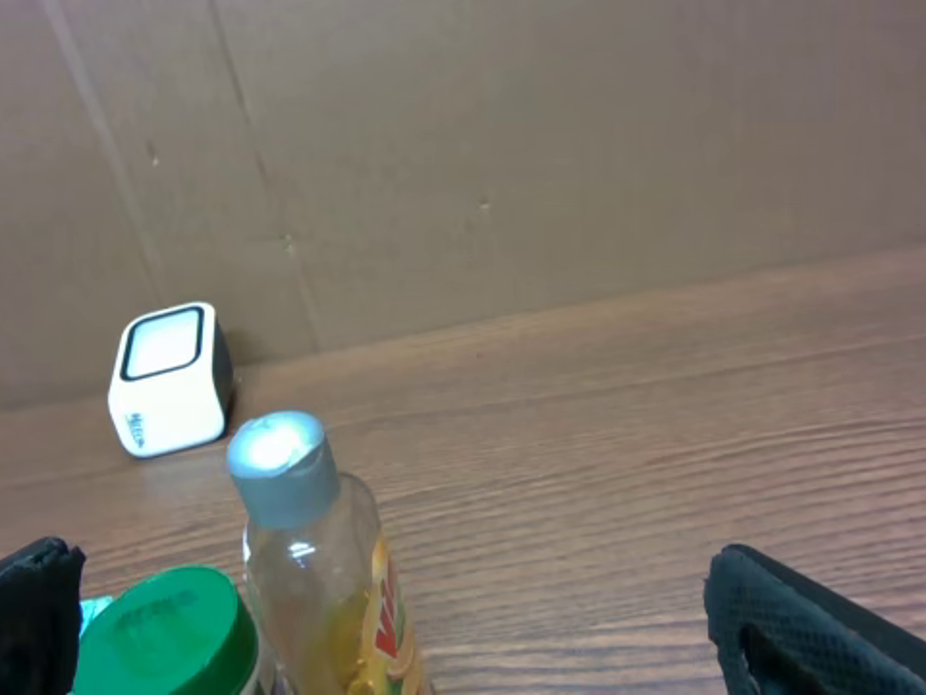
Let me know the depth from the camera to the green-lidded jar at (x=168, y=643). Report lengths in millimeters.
233
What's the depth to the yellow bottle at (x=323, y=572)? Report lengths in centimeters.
19.3
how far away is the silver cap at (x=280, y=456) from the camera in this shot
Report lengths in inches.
7.2
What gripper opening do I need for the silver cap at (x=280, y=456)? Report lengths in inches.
1.1
